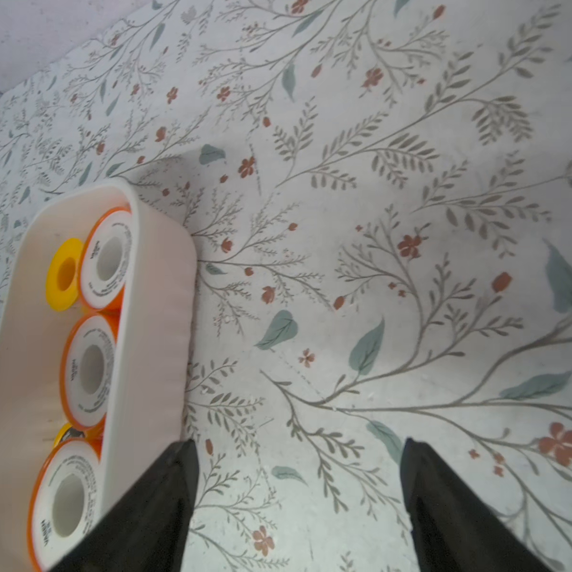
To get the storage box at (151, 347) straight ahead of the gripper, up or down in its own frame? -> You'd move down.
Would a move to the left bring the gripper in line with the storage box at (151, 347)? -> yes
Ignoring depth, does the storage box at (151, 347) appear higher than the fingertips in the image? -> Yes.
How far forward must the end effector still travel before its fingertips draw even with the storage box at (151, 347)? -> Still 10.0cm.
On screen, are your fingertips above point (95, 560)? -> Yes.
